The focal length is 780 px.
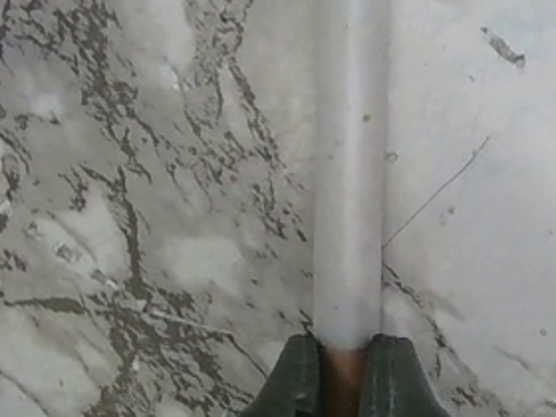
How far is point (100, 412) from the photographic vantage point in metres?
0.16

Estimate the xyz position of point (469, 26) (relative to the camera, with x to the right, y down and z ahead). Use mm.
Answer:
(38, -36, 152)

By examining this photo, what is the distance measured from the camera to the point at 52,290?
160mm

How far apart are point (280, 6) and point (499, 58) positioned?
44 mm

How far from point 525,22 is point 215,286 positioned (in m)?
0.08

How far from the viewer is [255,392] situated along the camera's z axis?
155 millimetres

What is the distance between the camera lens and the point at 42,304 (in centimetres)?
16.0

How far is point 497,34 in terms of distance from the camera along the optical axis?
151 mm

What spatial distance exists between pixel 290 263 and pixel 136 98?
0.04m

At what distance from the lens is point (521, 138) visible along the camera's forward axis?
15.0 centimetres

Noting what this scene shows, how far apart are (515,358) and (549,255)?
0.85 inches

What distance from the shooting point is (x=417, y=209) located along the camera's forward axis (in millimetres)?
152

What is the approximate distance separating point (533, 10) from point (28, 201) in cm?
10.6

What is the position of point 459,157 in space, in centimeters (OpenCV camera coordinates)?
(3.6, -1.0, 15.1)

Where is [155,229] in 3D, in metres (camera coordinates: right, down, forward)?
(-0.023, 0.004, 0.158)

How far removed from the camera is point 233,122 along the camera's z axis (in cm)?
15.7

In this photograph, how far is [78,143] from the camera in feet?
0.53

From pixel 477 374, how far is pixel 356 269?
34mm
